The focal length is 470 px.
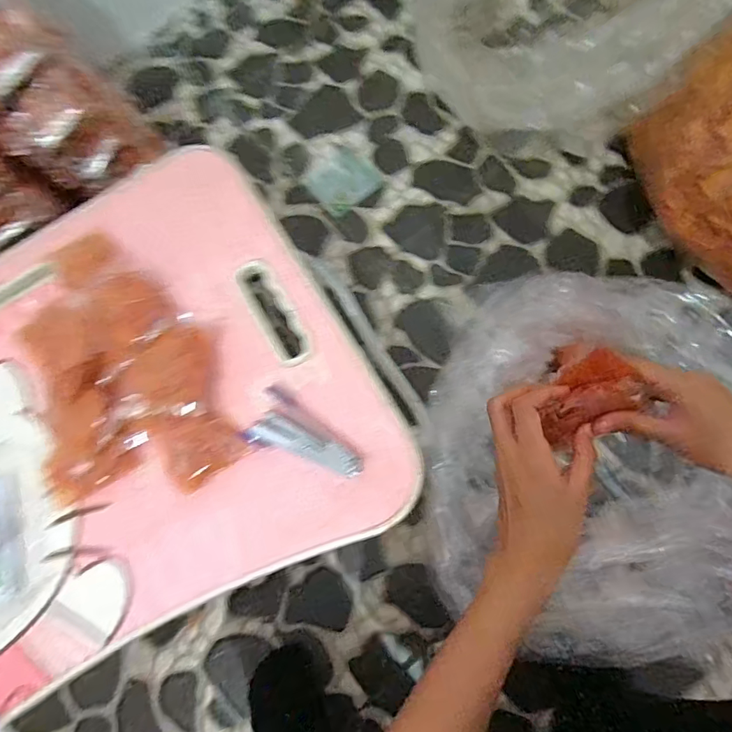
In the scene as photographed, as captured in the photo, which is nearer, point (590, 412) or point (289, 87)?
point (590, 412)

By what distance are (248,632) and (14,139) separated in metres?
0.612

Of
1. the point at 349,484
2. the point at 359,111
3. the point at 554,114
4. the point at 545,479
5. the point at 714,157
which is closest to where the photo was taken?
the point at 545,479

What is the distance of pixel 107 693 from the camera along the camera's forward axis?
548 millimetres

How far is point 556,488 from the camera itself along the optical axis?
32.1cm

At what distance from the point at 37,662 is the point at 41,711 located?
299 mm

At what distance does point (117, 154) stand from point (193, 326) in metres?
0.362

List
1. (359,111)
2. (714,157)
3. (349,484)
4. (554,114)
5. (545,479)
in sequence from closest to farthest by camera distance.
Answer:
(545,479)
(349,484)
(714,157)
(554,114)
(359,111)

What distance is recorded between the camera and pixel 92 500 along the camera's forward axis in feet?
1.209

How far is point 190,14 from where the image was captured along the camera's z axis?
0.774 m

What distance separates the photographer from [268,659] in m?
0.543

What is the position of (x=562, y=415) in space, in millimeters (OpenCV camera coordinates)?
(140, 35, 338)

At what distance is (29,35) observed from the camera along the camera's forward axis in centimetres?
46.7

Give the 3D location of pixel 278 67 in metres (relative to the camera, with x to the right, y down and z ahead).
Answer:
(-0.139, -0.473, 0.749)

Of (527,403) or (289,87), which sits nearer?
(527,403)

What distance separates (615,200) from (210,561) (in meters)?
0.649

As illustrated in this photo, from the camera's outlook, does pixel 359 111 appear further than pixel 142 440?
Yes

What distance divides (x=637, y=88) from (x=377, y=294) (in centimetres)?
36.7

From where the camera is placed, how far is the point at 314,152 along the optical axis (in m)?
0.704

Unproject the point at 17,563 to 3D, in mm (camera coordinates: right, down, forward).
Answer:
(-266, 151, 360)

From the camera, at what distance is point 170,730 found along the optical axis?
539mm

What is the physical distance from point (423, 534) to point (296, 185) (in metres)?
0.510

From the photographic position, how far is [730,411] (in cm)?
31.5
